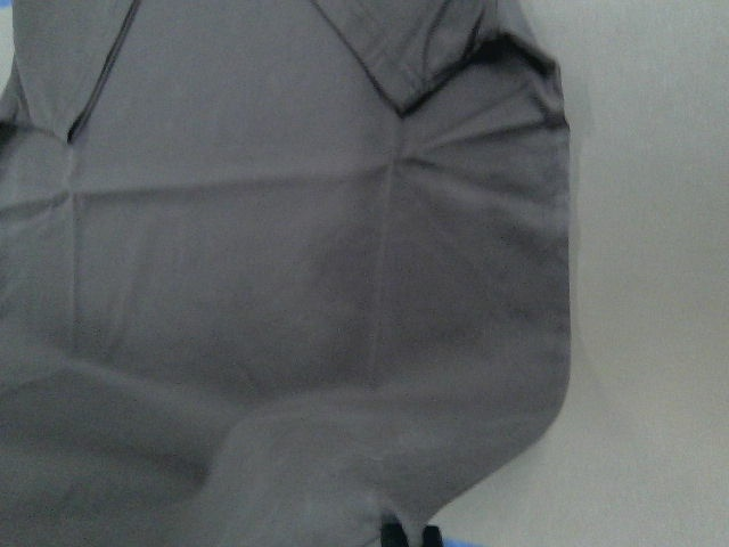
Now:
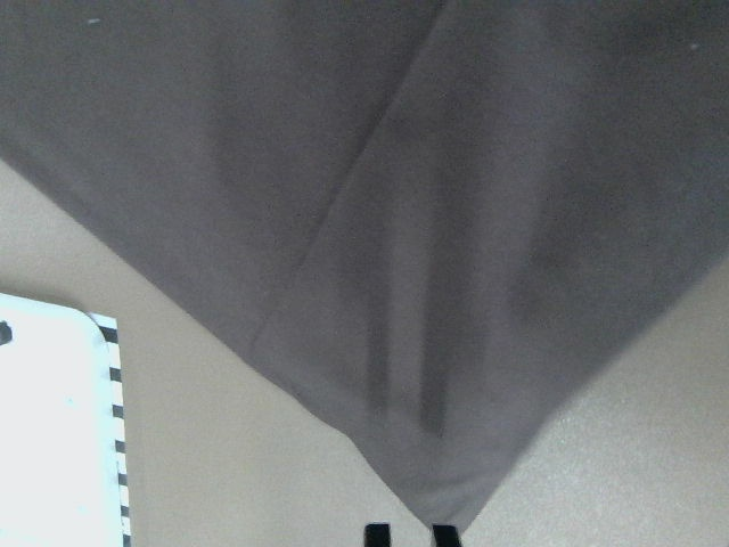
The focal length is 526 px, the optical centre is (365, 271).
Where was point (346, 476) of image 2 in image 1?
out of view
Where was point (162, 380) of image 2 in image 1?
out of view
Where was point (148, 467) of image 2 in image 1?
out of view
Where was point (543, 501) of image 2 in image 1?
out of view
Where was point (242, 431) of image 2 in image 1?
out of view
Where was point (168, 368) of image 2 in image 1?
out of view
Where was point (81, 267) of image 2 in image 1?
out of view
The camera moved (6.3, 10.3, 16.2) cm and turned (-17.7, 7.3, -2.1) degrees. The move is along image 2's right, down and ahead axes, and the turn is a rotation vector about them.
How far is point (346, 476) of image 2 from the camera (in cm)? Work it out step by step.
Match in image 1: out of view, so can't triangulate
Estimated depth ≈ 23.1 cm
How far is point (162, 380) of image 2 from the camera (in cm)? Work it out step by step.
Match in image 1: out of view, so can't triangulate
Estimated depth ≈ 24.2 cm
